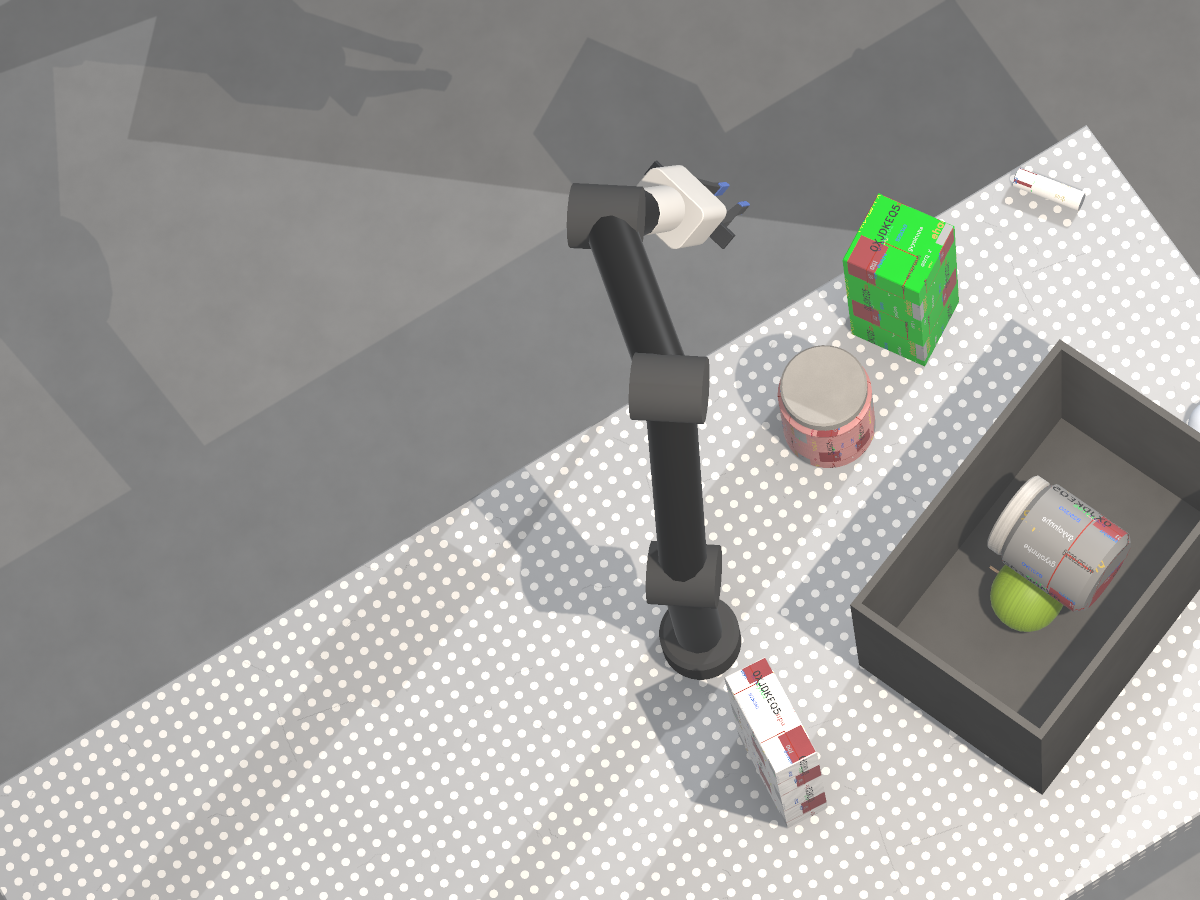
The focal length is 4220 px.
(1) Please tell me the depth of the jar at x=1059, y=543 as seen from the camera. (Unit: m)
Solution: 3.61 meters
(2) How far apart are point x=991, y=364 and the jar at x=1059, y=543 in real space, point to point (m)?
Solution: 0.27 meters
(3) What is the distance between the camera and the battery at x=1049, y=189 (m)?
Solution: 3.86 meters
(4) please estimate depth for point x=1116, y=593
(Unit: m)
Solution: 3.74 meters
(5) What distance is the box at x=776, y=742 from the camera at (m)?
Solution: 3.54 meters
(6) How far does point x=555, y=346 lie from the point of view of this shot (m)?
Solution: 4.66 meters
